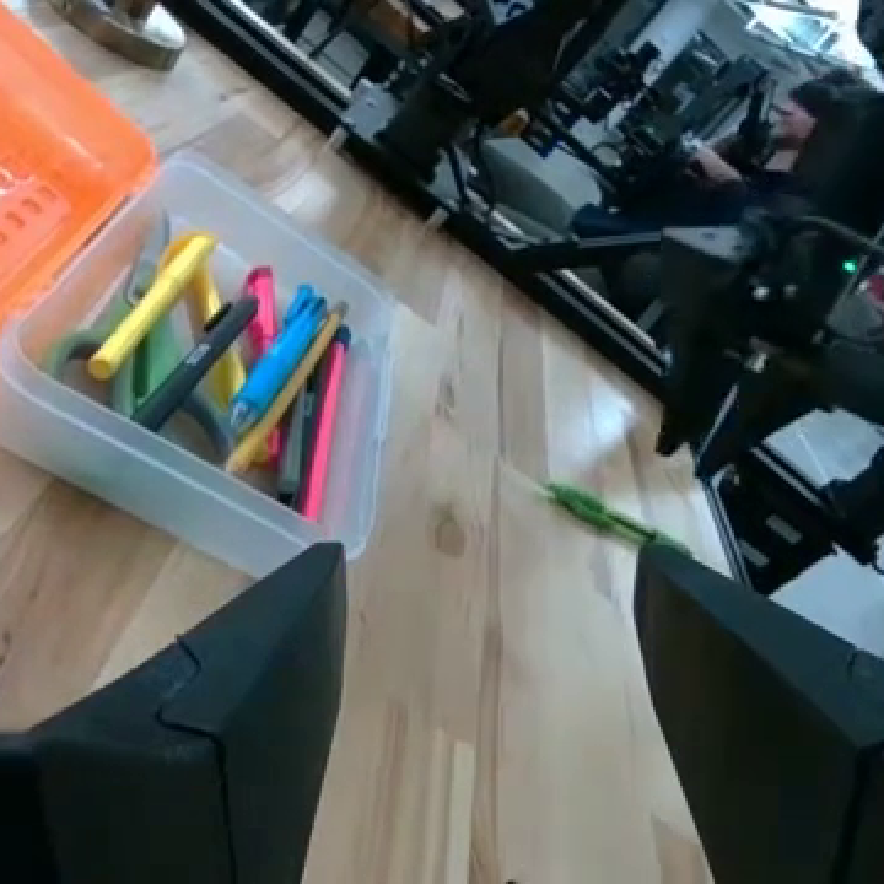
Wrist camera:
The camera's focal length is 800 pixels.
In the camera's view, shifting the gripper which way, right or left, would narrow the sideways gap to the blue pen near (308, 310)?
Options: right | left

left

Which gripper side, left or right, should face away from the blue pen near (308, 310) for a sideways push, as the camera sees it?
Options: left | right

right

